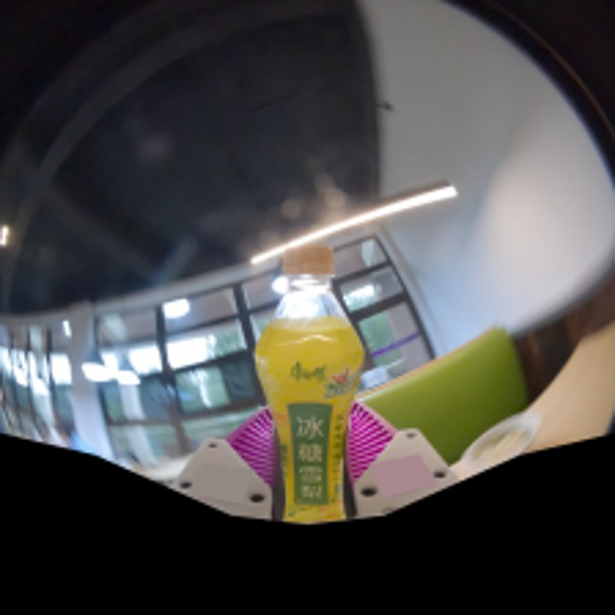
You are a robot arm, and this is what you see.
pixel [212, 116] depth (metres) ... 1.49
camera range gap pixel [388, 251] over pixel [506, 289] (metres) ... 2.19
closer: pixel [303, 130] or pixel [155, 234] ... pixel [303, 130]
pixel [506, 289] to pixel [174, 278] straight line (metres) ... 4.09
